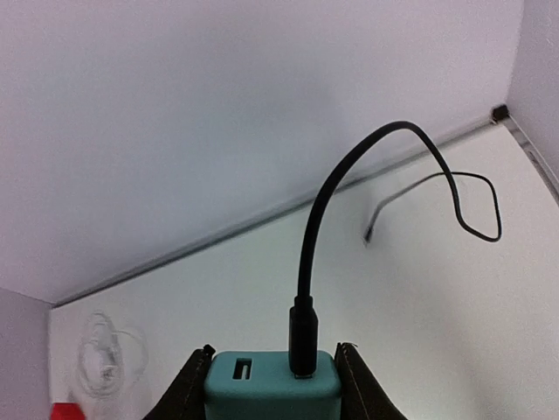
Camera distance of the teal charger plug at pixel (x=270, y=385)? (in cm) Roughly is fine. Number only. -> 7
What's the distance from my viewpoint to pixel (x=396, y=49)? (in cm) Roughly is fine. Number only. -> 28
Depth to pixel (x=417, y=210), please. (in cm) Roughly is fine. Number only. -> 36
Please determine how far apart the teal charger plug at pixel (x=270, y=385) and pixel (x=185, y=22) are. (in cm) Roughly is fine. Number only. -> 26
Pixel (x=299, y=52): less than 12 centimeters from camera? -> No
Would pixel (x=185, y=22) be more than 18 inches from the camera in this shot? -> No
